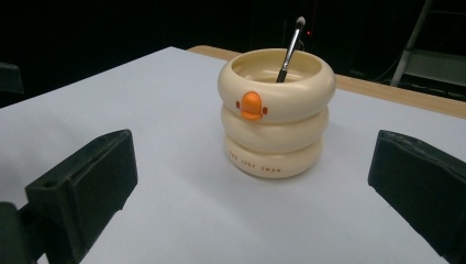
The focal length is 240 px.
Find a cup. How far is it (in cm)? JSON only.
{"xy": [274, 112], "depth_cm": 17.8}
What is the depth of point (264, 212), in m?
0.20
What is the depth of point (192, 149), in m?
0.28
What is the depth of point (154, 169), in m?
0.25
